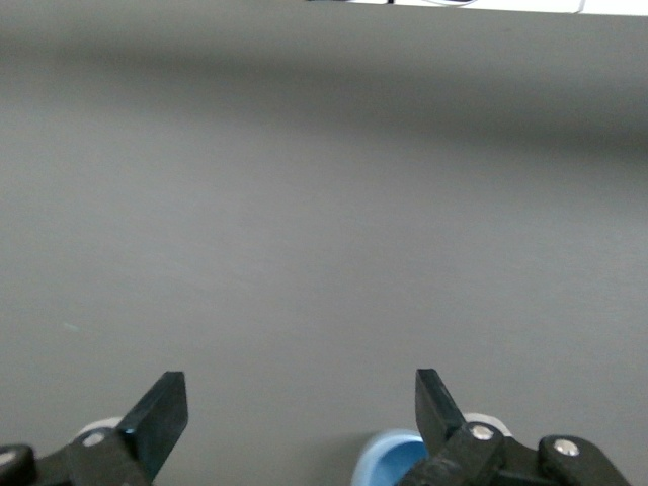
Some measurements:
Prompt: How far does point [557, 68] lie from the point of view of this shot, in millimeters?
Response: 467 mm

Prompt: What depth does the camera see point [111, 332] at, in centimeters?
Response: 42.2 cm

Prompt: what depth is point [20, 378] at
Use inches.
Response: 16.3 in

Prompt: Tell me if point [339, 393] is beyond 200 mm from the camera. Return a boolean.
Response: true

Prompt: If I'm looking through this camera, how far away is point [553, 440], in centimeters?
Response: 10.0 cm

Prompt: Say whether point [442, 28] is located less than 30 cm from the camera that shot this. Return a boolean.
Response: false

